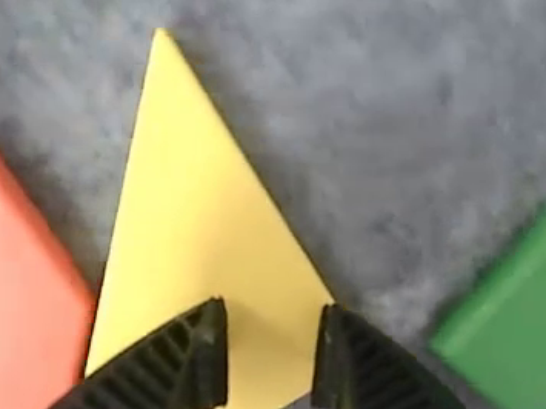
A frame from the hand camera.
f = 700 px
### How far into the scene is the spot at pixel (259, 382), counting from the camera (m)? Round it. Number only.
0.13

### How far into the scene is the spot at pixel (536, 263), counting from the camera (m)? Round it. Number only.
0.12

### How far into the scene is the spot at pixel (542, 397), counting from the camera (m)? Round it. Number only.
0.13

### How far into the scene is the spot at pixel (403, 286), counting from the camera (m)? Round it. Number only.
0.13

### How far into the scene is the spot at pixel (300, 172), counting from the camera (m)? Round it. Number only.
0.12

### How far into the scene is the spot at pixel (149, 237), counting from the camera (m)? Round it. Number only.
0.12

### Straight-line distance, the spot at pixel (542, 397) to the spot at pixel (149, 237) (m)? Round it. Number only.
0.08

